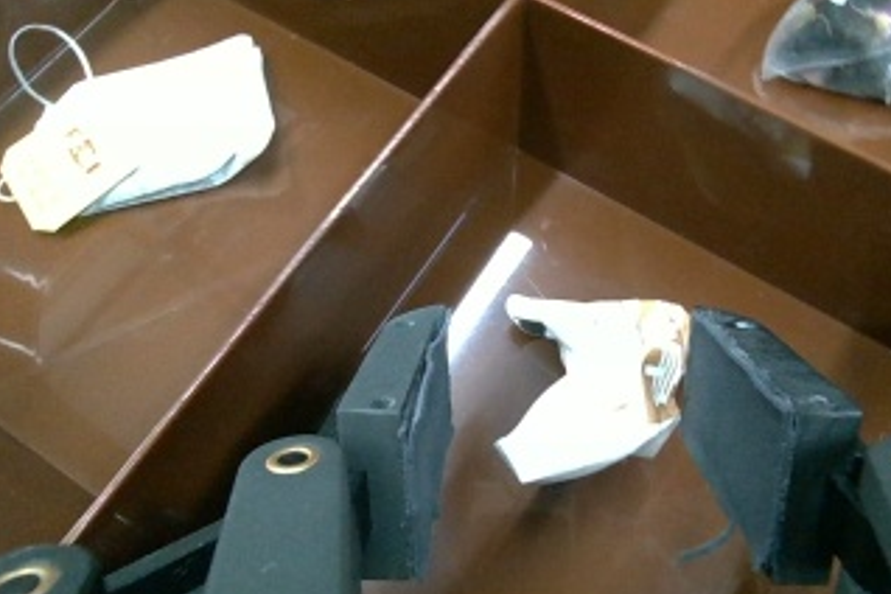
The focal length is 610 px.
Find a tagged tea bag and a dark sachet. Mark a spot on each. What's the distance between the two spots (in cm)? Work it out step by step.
Tagged tea bag: at (130, 135), depth ≈ 14.9 cm
Dark sachet: at (886, 40), depth ≈ 15.2 cm
Gap across the image ≈ 19.0 cm
Depth gap = 15.2 - 14.9 = 0.3 cm
Total distance = √(gap across the image² + depth gap²) = √(19.0² + 0.3²) = 19.0 cm
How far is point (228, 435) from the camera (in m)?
0.102
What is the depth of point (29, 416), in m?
0.134
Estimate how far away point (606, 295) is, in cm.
14.6
